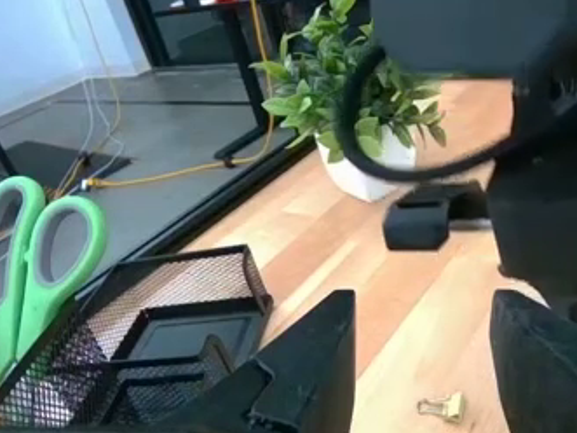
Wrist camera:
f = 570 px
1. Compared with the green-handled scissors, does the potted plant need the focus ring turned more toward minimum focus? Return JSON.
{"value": "no"}
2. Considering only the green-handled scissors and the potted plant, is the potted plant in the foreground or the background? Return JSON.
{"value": "the background"}
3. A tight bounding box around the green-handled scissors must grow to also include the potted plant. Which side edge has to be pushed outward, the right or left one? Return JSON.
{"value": "right"}
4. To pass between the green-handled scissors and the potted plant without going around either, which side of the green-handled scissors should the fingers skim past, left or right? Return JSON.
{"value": "right"}
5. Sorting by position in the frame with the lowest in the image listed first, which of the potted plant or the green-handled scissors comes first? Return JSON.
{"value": "the green-handled scissors"}
